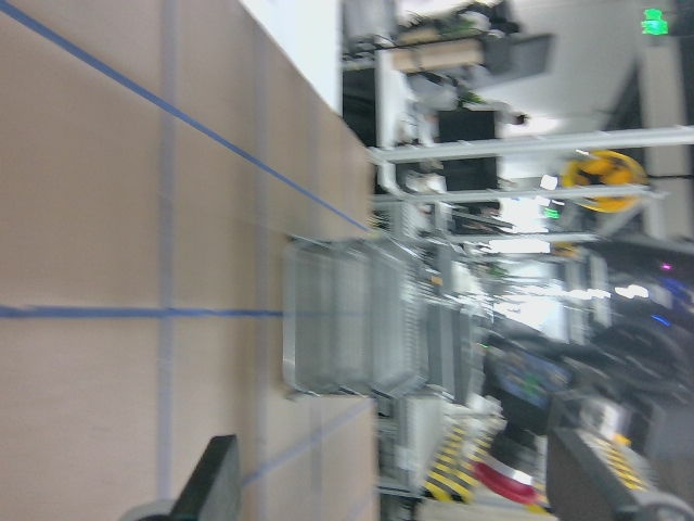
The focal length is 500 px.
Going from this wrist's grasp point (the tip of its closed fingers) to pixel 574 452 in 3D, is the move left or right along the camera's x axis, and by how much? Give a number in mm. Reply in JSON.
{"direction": "right", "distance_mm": 45}

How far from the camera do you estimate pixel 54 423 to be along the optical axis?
371 millimetres

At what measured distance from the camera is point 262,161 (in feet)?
1.969

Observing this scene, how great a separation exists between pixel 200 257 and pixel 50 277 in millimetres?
152

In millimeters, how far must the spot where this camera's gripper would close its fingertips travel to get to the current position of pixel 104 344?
326

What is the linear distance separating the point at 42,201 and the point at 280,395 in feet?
1.153

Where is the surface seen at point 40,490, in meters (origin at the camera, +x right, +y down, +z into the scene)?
(-0.223, 0.164, 0.360)

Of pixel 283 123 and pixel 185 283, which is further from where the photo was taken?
pixel 283 123

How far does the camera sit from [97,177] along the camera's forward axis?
0.407 m

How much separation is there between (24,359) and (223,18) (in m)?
0.396

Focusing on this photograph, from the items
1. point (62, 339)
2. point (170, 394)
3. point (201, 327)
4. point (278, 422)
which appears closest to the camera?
point (62, 339)

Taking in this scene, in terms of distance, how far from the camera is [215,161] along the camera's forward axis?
52.8 centimetres

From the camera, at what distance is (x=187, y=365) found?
48.4 centimetres

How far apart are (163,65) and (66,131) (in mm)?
128

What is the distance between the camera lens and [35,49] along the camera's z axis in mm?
367

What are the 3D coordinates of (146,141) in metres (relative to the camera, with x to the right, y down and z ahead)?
(-0.182, -0.109, 0.452)

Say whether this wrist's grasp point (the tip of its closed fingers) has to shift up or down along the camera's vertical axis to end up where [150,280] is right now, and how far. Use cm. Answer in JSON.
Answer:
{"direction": "up", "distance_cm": 4.1}

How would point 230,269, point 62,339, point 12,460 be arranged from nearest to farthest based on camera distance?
point 12,460, point 62,339, point 230,269

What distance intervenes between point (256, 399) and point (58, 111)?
35.3 centimetres

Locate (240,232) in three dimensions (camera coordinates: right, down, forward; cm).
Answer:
(-12.2, -3.3, 55.9)

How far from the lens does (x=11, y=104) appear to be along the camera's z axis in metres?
0.351

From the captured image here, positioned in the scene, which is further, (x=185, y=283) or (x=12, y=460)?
(x=185, y=283)

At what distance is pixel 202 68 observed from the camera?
51.9 cm

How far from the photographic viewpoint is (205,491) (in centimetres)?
11.5

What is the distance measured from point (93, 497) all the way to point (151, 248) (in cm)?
20.8

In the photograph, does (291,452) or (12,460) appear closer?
(12,460)

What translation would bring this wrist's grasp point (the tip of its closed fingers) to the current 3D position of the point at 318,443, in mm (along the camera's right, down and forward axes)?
(-56, 192, 533)
